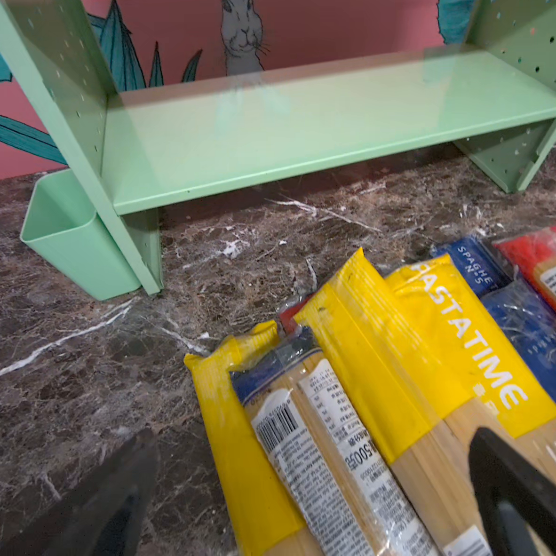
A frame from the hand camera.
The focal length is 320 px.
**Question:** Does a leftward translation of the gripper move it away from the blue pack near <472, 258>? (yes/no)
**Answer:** Yes

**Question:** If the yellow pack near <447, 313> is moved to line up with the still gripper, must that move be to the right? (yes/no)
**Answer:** No

